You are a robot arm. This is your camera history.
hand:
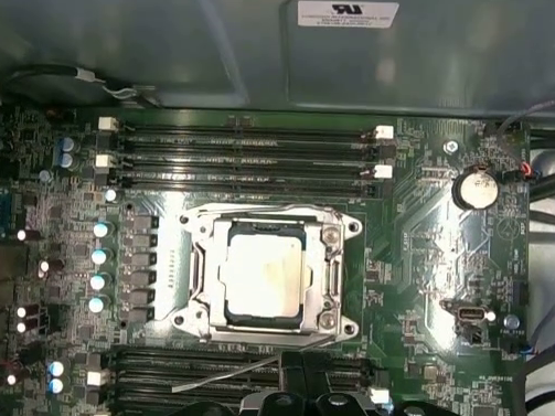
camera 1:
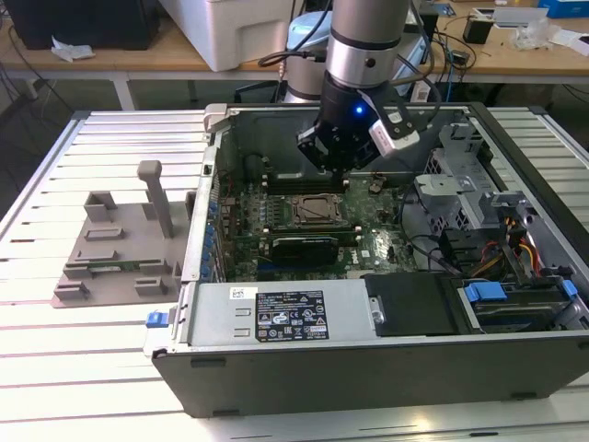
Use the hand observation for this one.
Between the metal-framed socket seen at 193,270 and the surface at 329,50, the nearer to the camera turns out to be the surface at 329,50.
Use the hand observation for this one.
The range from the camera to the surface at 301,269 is 9.4 inches.
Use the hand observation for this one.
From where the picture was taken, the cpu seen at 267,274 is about 9.4 inches away.
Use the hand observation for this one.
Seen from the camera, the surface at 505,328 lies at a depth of 9.5 inches.
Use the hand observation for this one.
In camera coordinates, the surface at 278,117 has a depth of 9.8 inches.
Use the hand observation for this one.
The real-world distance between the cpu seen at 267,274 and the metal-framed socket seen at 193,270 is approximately 1.6 inches.
